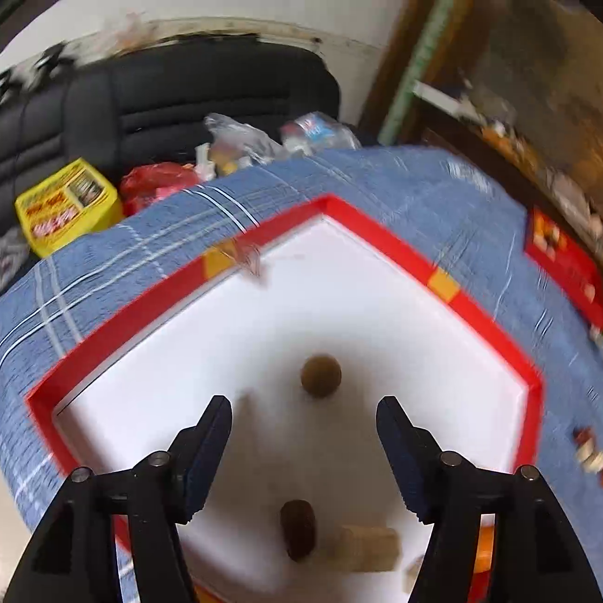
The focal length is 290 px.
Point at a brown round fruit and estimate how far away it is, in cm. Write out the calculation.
Position in the image: (321, 371)
Edges: (300, 376), (341, 376)
Span in pixels = 341 - 300 = 41 px
Actual span ≈ 2.3 cm
Depth = focal length * actual span / span in pixels = 290 * 2.3 / 41 = 16.3 cm
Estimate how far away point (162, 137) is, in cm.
68.2
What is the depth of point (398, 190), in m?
0.320
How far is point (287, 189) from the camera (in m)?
0.252
